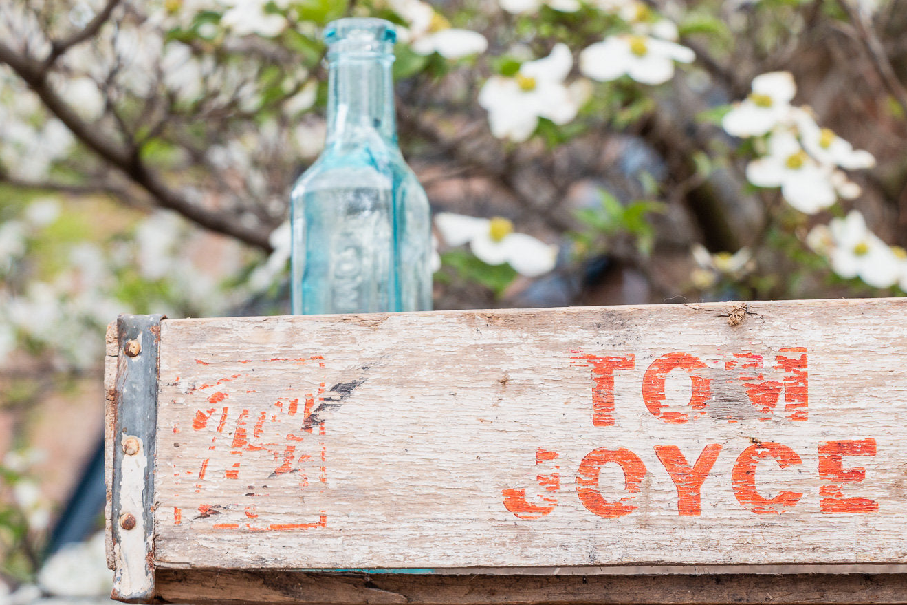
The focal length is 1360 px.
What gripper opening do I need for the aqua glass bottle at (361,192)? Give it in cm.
6.1 centimetres
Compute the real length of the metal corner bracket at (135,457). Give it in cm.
10.7 centimetres
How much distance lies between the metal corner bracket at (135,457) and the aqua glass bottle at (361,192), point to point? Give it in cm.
16.6 centimetres
